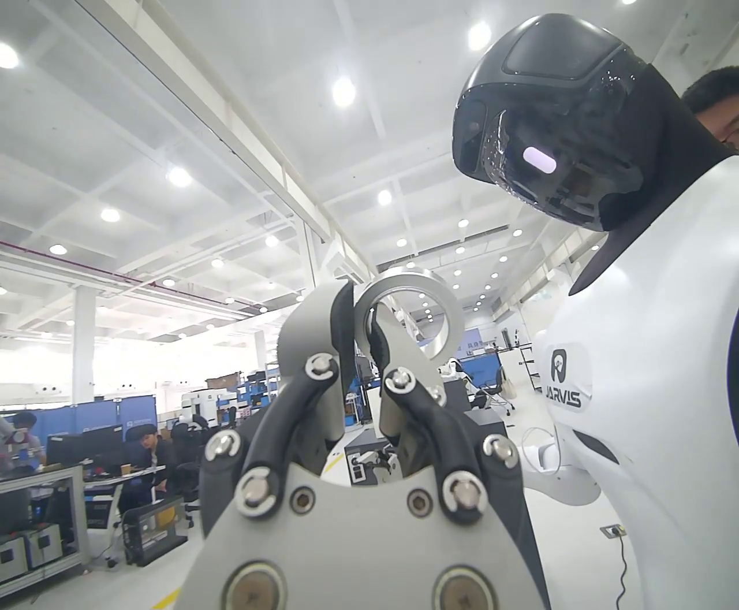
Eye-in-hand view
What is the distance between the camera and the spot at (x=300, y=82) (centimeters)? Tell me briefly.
325 cm or so.
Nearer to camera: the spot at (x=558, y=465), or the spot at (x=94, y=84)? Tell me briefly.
The spot at (x=558, y=465), by the look of it.
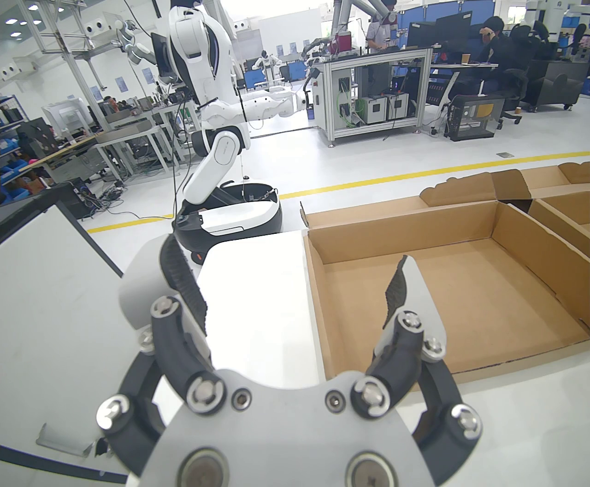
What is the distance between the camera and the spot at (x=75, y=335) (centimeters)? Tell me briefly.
36 cm or so.
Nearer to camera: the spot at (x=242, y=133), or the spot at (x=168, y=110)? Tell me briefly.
The spot at (x=242, y=133), by the look of it.
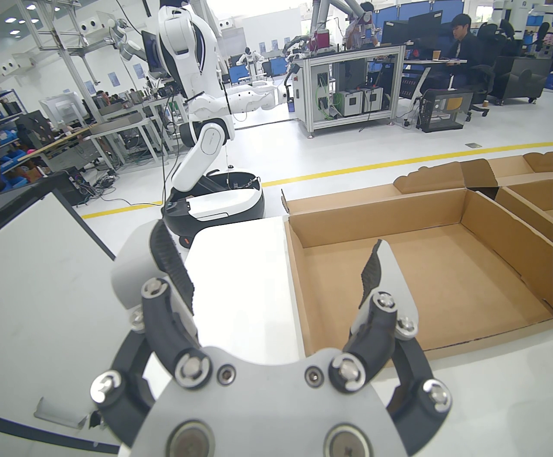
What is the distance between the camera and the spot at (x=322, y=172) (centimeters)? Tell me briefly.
208 cm or so.
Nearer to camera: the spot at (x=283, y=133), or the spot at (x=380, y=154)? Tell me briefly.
The spot at (x=380, y=154), by the look of it.
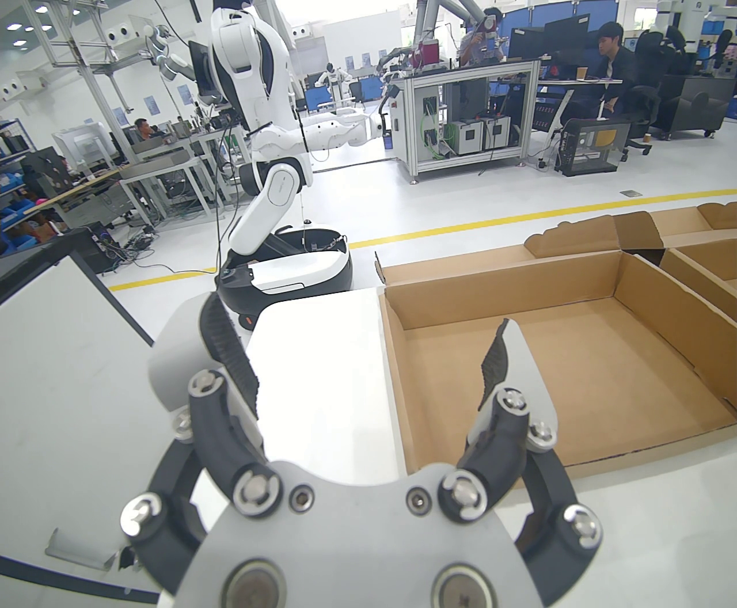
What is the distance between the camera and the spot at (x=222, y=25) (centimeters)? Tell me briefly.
78 cm or so.
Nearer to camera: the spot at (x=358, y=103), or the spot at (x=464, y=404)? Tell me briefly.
The spot at (x=464, y=404), by the look of it.
